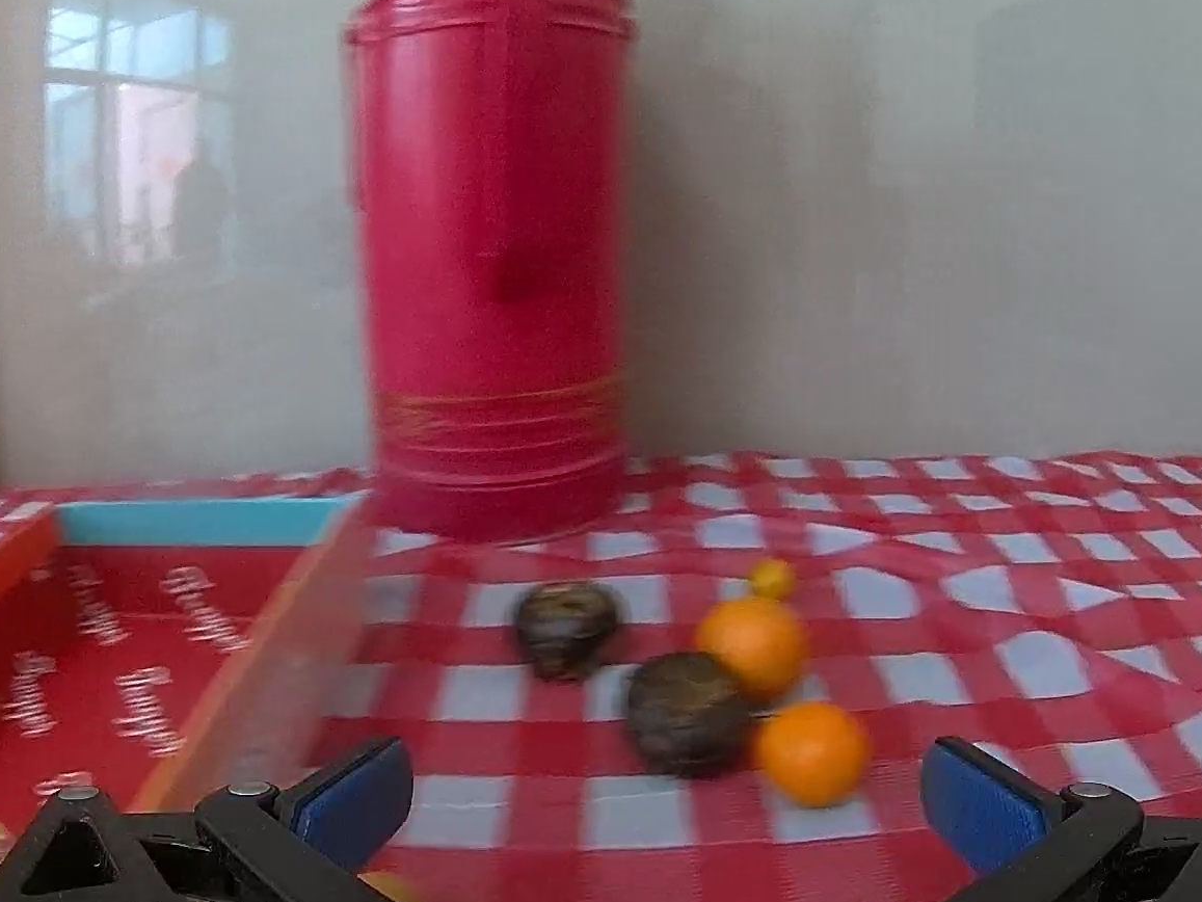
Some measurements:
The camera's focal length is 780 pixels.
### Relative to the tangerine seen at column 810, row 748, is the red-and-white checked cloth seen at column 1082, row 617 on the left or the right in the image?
right

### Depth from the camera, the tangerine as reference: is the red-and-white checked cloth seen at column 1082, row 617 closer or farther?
farther

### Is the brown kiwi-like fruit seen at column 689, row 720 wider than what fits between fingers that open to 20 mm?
Yes.

